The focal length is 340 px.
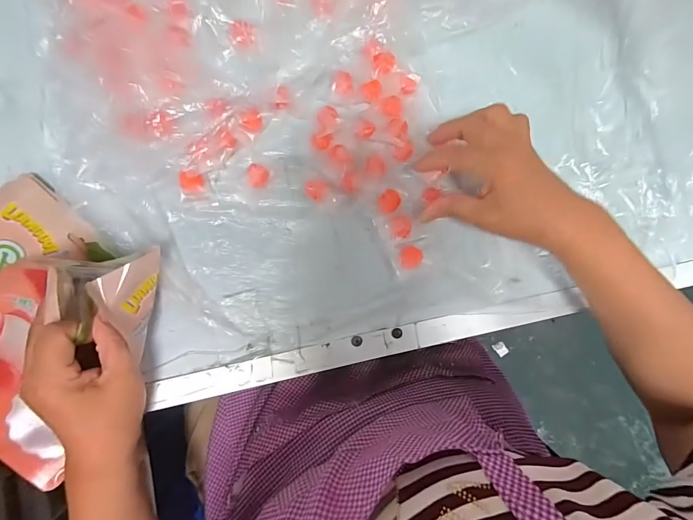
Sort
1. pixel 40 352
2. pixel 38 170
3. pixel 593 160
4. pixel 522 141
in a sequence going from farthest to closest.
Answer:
pixel 593 160, pixel 38 170, pixel 522 141, pixel 40 352

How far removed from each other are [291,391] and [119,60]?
1.129ft

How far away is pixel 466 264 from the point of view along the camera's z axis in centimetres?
33.4

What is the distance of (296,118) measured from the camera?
34.2 centimetres

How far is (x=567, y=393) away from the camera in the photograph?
1.027 meters

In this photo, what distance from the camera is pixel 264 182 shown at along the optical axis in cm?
32.6

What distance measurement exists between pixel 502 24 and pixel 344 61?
0.194 m

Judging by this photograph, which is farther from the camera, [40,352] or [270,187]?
[270,187]

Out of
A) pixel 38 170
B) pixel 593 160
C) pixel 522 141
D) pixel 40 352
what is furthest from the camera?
pixel 593 160

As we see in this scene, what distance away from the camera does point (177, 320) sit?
319 mm

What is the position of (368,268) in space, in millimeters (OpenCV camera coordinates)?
(22, 8, 336)

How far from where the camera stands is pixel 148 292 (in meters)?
0.297

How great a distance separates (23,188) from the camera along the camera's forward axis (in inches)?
12.06

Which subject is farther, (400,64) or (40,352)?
(400,64)

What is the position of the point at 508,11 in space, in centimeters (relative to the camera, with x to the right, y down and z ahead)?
(17.0, -25.9, 36.0)

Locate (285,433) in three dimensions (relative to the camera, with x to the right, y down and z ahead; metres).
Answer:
(-0.057, 0.163, 0.324)

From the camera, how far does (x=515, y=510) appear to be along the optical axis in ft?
0.605

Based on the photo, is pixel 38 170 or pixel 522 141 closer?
pixel 522 141

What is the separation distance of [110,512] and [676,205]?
0.556 m

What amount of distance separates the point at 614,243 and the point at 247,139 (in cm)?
32.3

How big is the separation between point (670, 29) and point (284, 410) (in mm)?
506

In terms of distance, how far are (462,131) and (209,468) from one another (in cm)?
40.8

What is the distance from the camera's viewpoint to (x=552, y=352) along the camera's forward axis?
3.404ft
